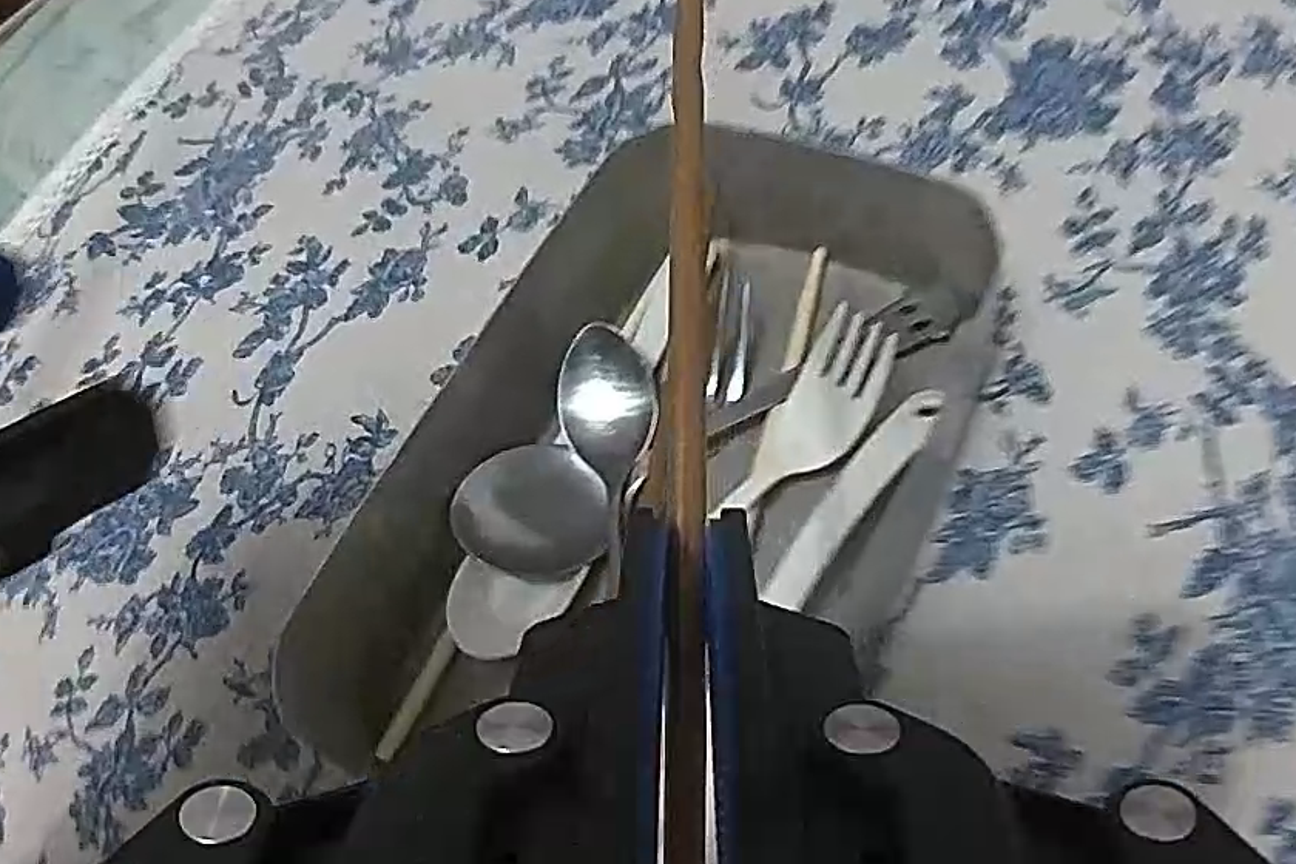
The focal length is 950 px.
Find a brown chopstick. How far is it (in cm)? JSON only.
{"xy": [685, 193], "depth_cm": 15.5}
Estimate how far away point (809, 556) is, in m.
0.231
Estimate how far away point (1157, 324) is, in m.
0.273
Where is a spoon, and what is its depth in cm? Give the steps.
Location: (610, 400)
Edges: (607, 326), (607, 553)
Size in pixels = 553 - 326 = 227 px
Physical size ≈ 6.8 cm
Depth = focal length × physical size / size in pixels = 950 × 6.8 / 227 = 28.5 cm
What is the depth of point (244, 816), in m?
0.062
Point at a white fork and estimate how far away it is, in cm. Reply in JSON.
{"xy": [829, 384], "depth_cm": 26.3}
